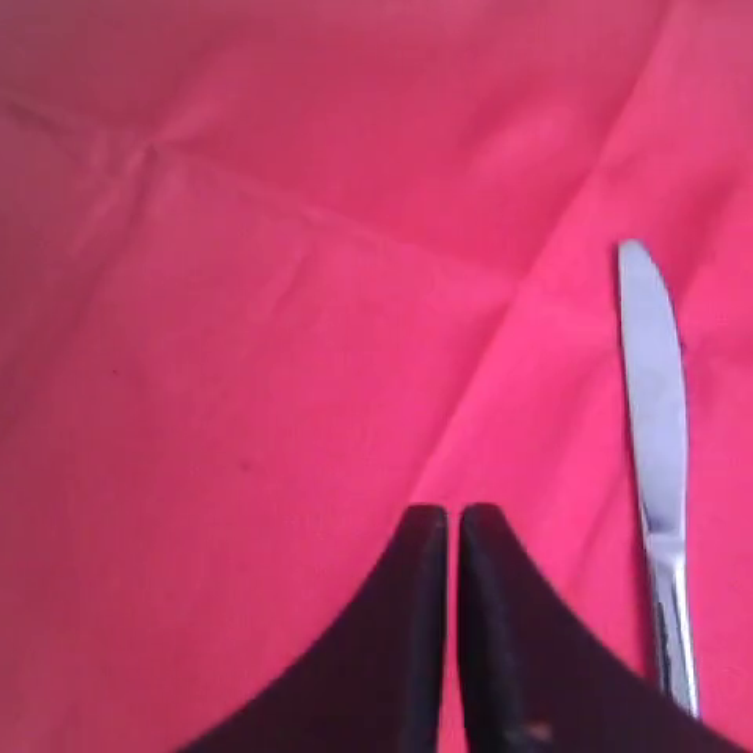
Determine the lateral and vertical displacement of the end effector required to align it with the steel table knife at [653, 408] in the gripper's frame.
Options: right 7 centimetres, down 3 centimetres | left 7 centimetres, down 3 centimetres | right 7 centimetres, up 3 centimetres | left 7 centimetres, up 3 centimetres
right 7 centimetres, down 3 centimetres
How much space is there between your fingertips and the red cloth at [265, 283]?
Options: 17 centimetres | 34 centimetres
17 centimetres
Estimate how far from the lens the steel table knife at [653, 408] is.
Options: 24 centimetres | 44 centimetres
24 centimetres
